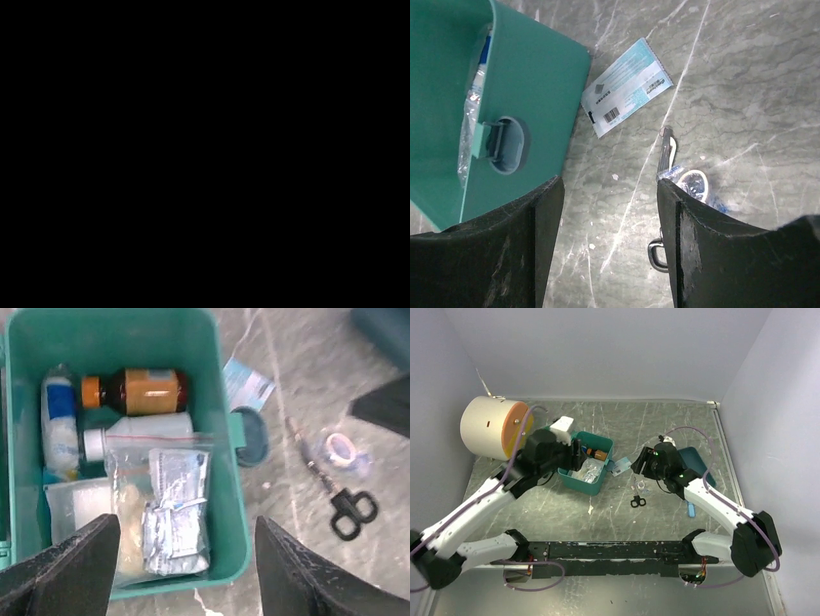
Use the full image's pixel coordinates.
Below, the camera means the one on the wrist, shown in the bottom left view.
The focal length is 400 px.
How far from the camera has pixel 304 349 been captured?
1.576ft

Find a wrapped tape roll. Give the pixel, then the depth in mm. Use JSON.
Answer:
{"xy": [341, 449], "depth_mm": 435}

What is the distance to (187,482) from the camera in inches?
13.09

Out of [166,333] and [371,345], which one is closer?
[166,333]

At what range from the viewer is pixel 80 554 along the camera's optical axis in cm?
10.2

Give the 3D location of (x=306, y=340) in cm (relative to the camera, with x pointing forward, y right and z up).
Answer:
(48.4, 12.2, 14.5)

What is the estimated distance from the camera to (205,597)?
38.5 centimetres

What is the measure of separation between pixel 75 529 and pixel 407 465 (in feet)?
1.23

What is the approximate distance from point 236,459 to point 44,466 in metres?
0.18

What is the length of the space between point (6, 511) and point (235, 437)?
0.17 meters

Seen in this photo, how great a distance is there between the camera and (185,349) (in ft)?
1.22

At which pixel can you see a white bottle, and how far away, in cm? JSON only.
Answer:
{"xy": [142, 426], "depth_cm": 36.9}

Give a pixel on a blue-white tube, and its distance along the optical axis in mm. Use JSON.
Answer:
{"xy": [59, 428], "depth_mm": 349}

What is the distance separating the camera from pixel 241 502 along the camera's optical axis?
0.934 feet

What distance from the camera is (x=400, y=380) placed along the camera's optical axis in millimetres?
286

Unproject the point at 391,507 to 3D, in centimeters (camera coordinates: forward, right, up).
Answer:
(45.0, 21.0, -5.1)

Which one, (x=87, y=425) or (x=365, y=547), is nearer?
(x=87, y=425)

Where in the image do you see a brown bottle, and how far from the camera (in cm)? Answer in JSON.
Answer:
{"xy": [136, 391], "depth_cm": 37.6}

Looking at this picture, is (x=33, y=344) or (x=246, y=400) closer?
(x=33, y=344)

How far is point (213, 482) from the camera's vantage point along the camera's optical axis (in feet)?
1.15

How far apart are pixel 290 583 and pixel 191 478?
0.805 feet
